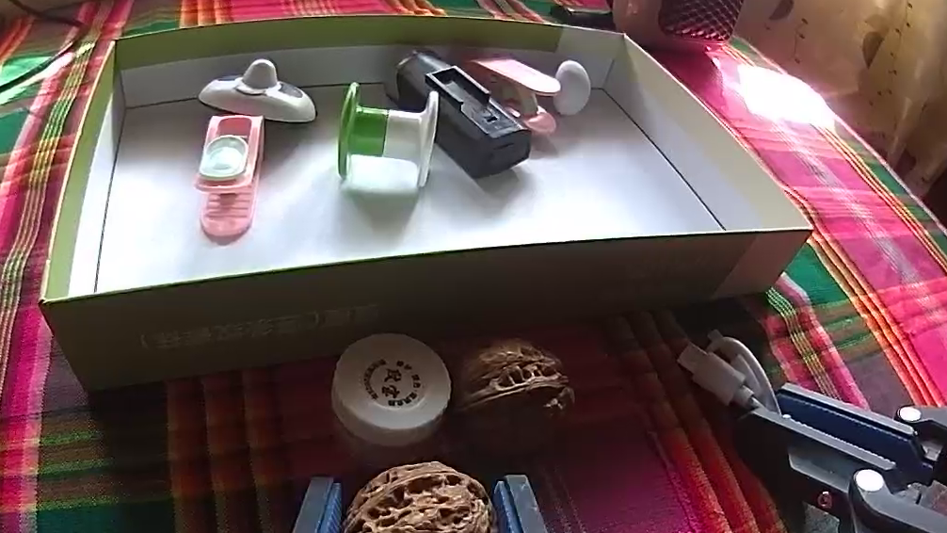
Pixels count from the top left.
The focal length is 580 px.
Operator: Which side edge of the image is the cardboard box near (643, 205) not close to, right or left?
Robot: left
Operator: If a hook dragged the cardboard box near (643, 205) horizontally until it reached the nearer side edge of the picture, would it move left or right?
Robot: right
